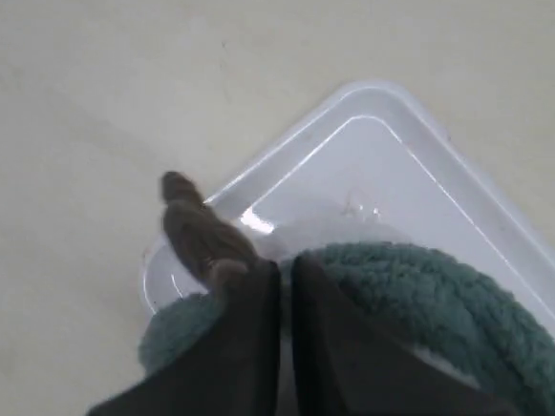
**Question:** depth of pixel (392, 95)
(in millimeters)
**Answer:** Roughly 264 mm.

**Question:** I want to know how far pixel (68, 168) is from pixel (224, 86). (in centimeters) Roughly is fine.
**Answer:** Looks like 11 cm.

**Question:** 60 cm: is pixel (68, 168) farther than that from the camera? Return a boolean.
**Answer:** False

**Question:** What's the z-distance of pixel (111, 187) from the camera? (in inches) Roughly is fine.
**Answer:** That's 11 in.

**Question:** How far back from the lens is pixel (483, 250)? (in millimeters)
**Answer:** I'd say 255 mm.

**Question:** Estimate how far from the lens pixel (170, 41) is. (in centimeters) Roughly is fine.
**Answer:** About 28 cm.

